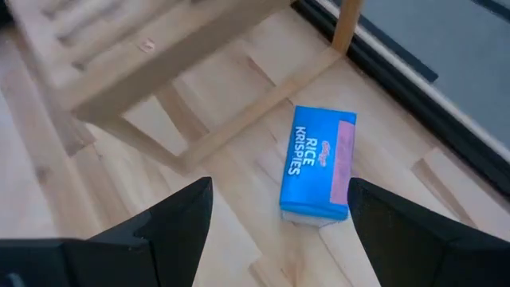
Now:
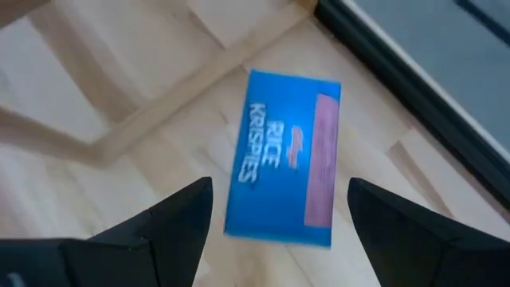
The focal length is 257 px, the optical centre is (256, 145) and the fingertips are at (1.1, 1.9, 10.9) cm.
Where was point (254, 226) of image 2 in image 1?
[296, 202]
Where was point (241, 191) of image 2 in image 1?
[290, 180]
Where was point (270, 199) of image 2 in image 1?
[307, 186]
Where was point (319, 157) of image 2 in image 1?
[340, 159]
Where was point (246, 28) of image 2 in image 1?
[292, 69]
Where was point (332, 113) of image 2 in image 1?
[350, 132]
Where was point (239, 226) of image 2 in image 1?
[289, 203]
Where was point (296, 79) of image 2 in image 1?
[325, 111]
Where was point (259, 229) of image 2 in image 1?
[299, 204]
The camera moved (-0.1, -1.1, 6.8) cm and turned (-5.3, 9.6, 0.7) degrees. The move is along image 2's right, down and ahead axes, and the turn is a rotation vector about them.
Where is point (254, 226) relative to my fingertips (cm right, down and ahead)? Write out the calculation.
Same point in image 1: (296, 202)
Lens distortion: small
Corrected for the turn = (296, 202) rotated by (5.3, -9.6, -0.7) degrees = (253, 177)
Disparity in y = 177 - 226 = -49 px
Pixels from centre = 177 - 145 = 32 px
Depth = (focal length · move down - pixels from centre · move ahead) / disparity = (257 · (-1.1) - 32 · 6.8) / (-49) = (-282.7 - 217.6) / (-49) = -500.3 / (-49) = 10.2 cm
Right of the camera = (x - centre x) · depth / focal length = (254 - 256) · 10.2 / 257 = -0.1 cm
Down from the camera = (y - centre y) · depth / focal length = (226 - 145) · 10.2 / 257 = 3.2 cm
Offset = (right, down, depth) - fingertips = (-0.1, 3.2, 10.2) - (1.1, 1.9, 10.9) = (-1.2, 1.3, -0.7) cm
Between the fingers? maybe
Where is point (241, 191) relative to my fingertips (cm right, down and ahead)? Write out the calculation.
Same point in image 1: (290, 180)
Lens distortion: small
Corrected for the turn = (290, 180) rotated by (5.3, -9.6, -0.7) degrees = (247, 156)
Disparity in y = 156 - 191 = -35 px
Pixels from centre = 156 - 145 = 11 px
Depth = (focal length · move down - pixels from centre · move ahead) / disparity = (257 · (-1.1) - 11 · 6.8) / (-35) = (-282.7 - 74.8) / (-35) = -357.5 / (-35) = 10.2 cm
Right of the camera = (x - centre x) · depth / focal length = (241 - 256) · 10.2 / 257 = -0.6 cm
Down from the camera = (y - centre y) · depth / focal length = (191 - 145) · 10.2 / 257 = 1.8 cm
Offset = (right, down, depth) - fingertips = (-0.6, 1.8, 10.2) - (1.1, 1.9, 10.9) = (-1.7, -0.1, -0.7) cm
Between the fingers? yes
